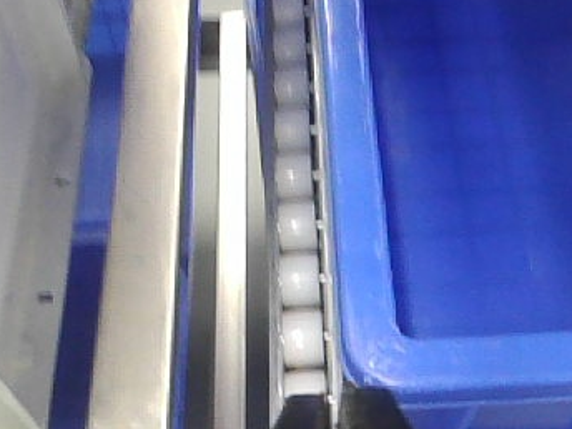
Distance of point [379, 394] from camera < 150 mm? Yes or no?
Yes.
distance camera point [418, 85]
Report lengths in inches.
20.4 in.
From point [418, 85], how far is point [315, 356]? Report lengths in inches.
7.9 in.
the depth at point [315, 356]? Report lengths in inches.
15.8 in.
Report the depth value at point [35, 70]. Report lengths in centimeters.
43.9 cm.
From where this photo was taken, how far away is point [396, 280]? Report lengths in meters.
0.440 m.
